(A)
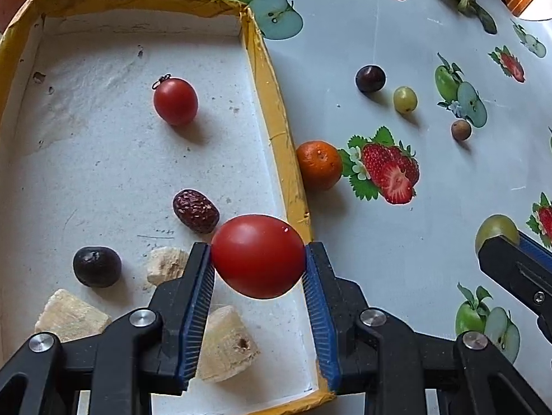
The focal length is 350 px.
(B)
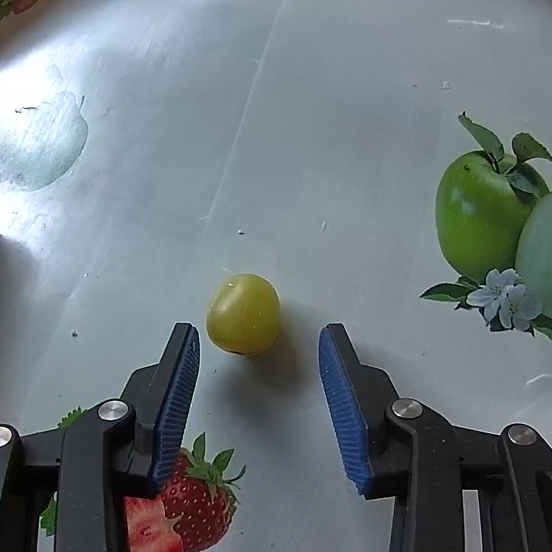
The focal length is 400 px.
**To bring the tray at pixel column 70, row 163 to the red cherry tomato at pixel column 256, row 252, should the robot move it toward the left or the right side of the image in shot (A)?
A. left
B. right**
B. right

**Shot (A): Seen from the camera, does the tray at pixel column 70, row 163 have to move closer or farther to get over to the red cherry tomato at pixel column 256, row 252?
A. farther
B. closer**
B. closer

